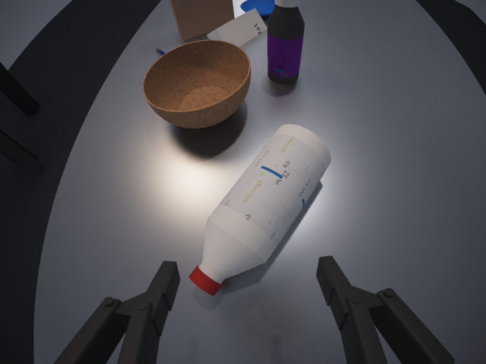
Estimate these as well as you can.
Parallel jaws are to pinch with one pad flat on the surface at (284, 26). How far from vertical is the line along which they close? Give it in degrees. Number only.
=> 67
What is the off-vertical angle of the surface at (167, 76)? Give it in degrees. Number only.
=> 19
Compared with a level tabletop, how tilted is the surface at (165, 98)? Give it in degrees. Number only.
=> 56
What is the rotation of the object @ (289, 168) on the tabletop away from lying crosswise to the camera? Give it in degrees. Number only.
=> 54
